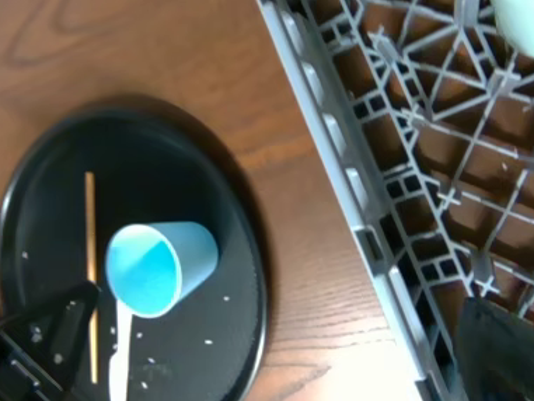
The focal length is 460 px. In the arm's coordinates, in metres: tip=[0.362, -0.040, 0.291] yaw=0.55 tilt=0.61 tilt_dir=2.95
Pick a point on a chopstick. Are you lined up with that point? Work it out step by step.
Chopstick: at (89, 174)
Where the gripper would land if it went straight down: (394, 207)
Error right in the image ~ -0.324 m
Error up in the image ~ 0.017 m
Image right, in the arm's axes = (cos(yaw), sin(yaw)) = (cos(0.55), sin(0.55)) = (0.853, 0.523)
Image up, in the arm's axes = (-sin(yaw), cos(yaw)) = (-0.523, 0.853)
Move = error right * image right + error up * image up = -0.324 * (0.853, 0.523) + 0.017 * (-0.523, 0.853) = (-0.285, -0.155) m
New position = tip + move = (0.362, -0.040) + (-0.285, -0.155) = (0.077, -0.195) m
Distance to move = sqrt((-0.285)**2 + (-0.155)**2) = 0.324 m
Lined up (within 0.02 m)? 0.324 >= 0.02, so no
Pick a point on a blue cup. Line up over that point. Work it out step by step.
Blue cup: at (147, 248)
Where the gripper would land if it went straight down: (394, 207)
Error right in the image ~ -0.200 m
Error up in the image ~ -0.045 m
Image right, in the arm's axes = (cos(yaw), sin(yaw)) = (cos(0.55), sin(0.55)) = (0.853, 0.523)
Image up, in the arm's axes = (-sin(yaw), cos(yaw)) = (-0.523, 0.853)
Move = error right * image right + error up * image up = -0.200 * (0.853, 0.523) + (-0.045) * (-0.523, 0.853) = (-0.147, -0.143) m
New position = tip + move = (0.362, -0.040) + (-0.147, -0.143) = (0.215, -0.183) m
Distance to move = sqrt((-0.147)**2 + (-0.143)**2) = 0.205 m
Lined up to begin with (within 0.02 m)? 0.205 >= 0.02, so no
